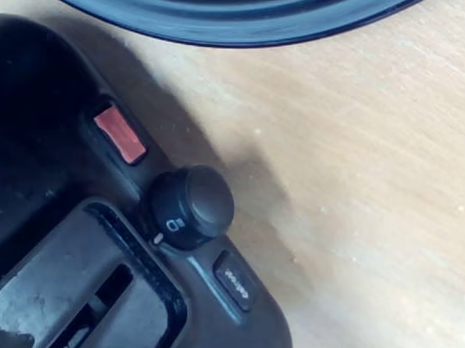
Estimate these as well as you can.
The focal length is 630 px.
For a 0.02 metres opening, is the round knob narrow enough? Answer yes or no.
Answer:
no
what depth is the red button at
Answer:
about 0.281 metres
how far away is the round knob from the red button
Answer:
about 0.047 metres
